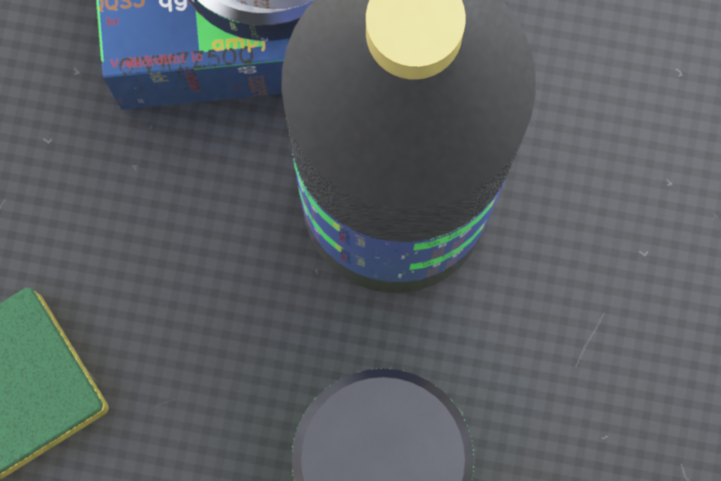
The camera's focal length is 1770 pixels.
Next: depth of the point at <185, 31> minus depth of the point at <452, 81>. No need to be exact. Say it as you would aloud.
twenty-three centimetres

Next: depth of the point at <675, 429> minus depth of the point at <394, 473>. No need to be exact. Say it as you would aloud.
eleven centimetres

Next: depth of the point at <75, 234> minus depth of the bottle at <404, 131>. No need to be exact. Say it as you would aloud.
twenty-seven centimetres

Next: depth of the point at <253, 152> minus depth of the point at <408, 469>. No need to be exact. Say it as you would aloud.
thirteen centimetres

The bottle at <404, 131> is how far from the point at <75, 234>? No need to be exact. Say it as you would aloud.
thirty-one centimetres

